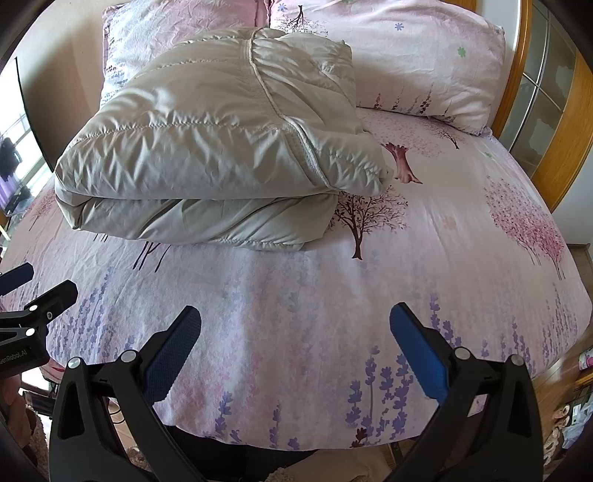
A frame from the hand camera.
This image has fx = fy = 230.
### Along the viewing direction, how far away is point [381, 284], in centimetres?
16.0

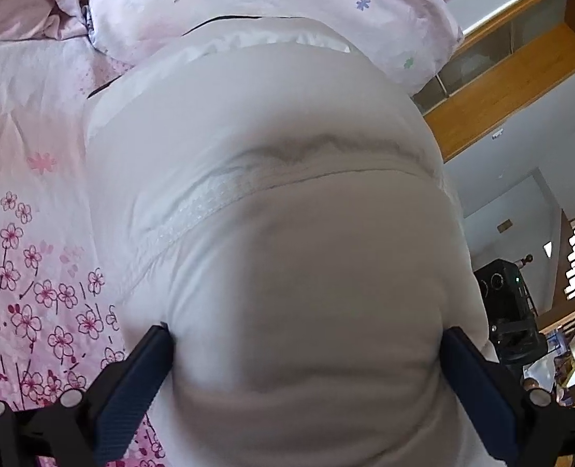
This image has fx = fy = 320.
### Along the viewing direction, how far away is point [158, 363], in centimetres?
9.0

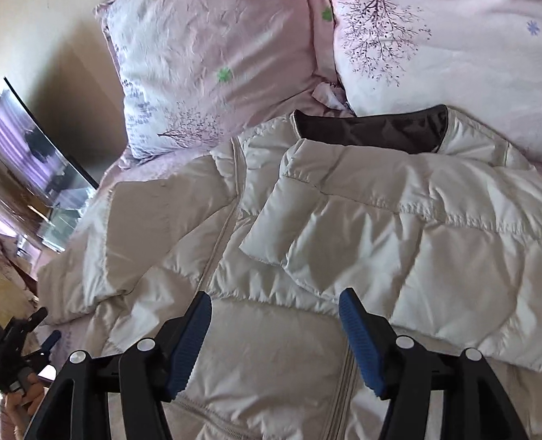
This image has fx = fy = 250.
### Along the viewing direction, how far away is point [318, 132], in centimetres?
30.0

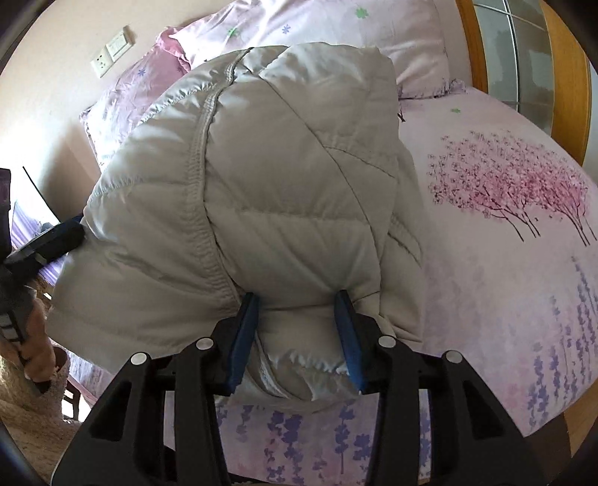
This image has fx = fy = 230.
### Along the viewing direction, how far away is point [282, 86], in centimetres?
11.1

